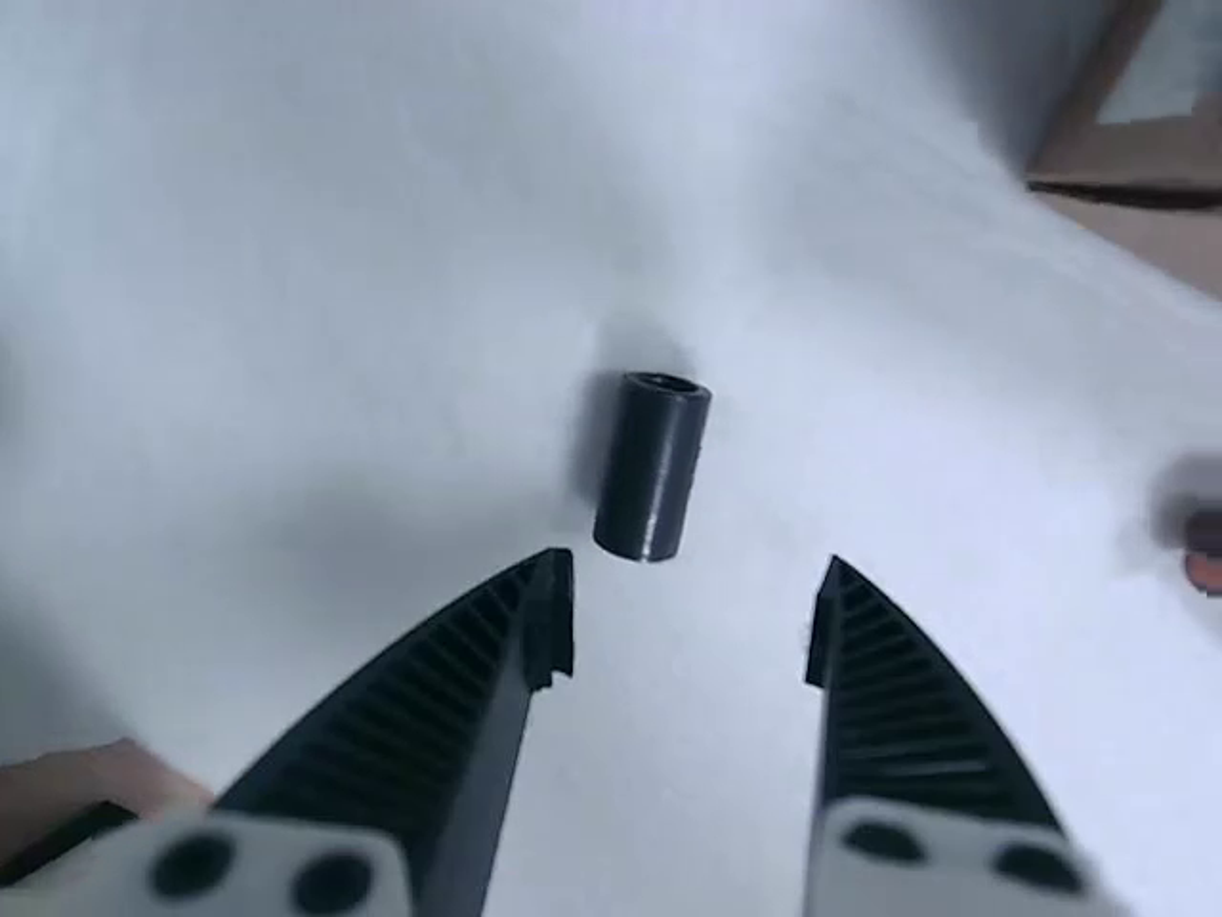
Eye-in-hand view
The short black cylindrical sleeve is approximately 0.017 m in width.
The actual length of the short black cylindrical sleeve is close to 0.036 m.
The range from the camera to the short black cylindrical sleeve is 0.158 m.
